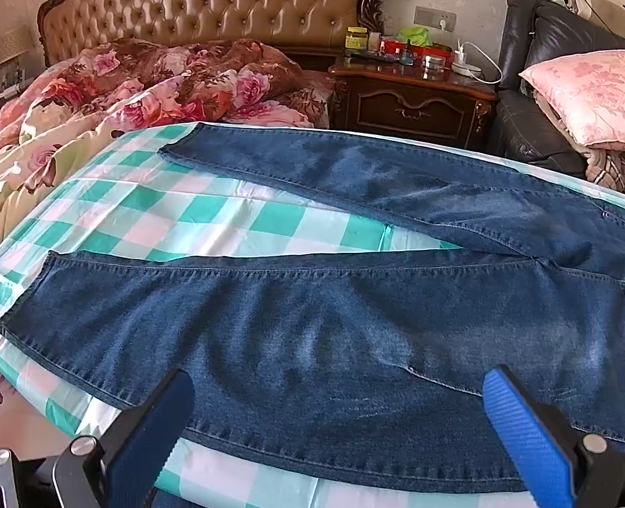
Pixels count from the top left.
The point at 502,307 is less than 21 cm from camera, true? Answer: no
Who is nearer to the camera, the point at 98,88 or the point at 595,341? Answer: point at 595,341
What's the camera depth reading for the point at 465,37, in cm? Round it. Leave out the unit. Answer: 121
